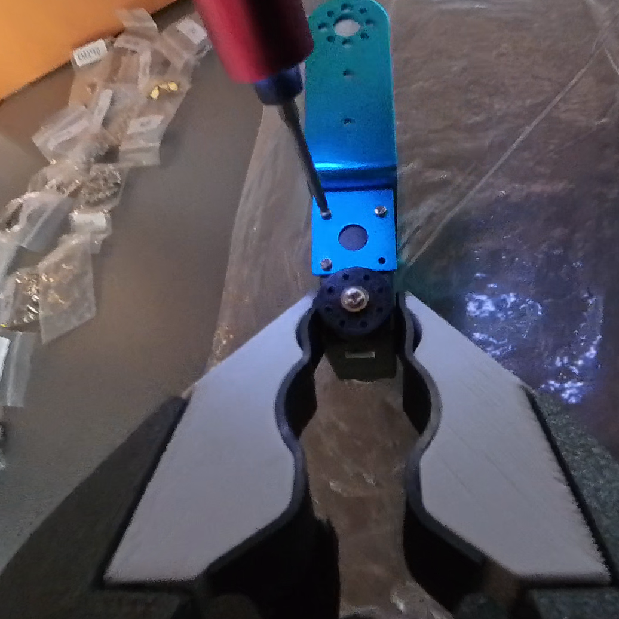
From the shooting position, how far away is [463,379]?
0.094 m

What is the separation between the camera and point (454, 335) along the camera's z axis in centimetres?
10.8

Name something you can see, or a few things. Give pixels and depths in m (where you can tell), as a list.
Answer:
- small black servo (358, 359): 0.135 m
- round black horn (351, 294): 0.126 m
- blue metal bracket (351, 167): 0.137 m
- clear plastic bag (535, 118)

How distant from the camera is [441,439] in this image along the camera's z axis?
0.264ft

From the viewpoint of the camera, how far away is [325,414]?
173 mm

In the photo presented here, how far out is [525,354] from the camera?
14.3 cm

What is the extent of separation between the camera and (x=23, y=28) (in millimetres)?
383

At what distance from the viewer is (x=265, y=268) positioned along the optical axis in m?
0.216

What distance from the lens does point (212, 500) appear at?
0.240 ft

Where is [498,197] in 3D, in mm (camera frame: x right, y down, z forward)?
(69, -39, 168)
